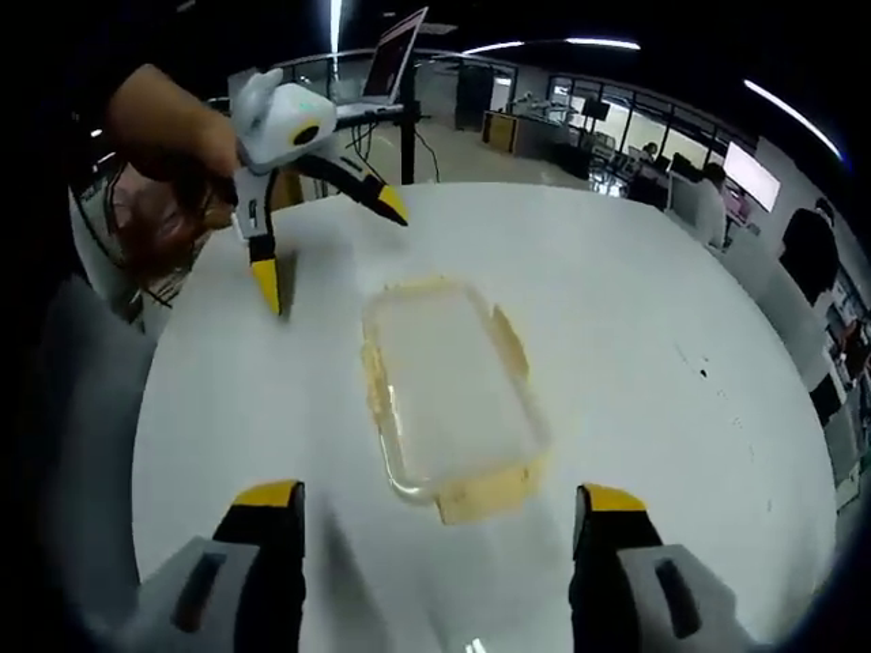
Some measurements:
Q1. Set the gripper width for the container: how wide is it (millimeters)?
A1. 116 millimetres.

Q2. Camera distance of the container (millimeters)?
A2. 205 millimetres.

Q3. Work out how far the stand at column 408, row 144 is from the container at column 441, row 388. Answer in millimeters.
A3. 700 millimetres.

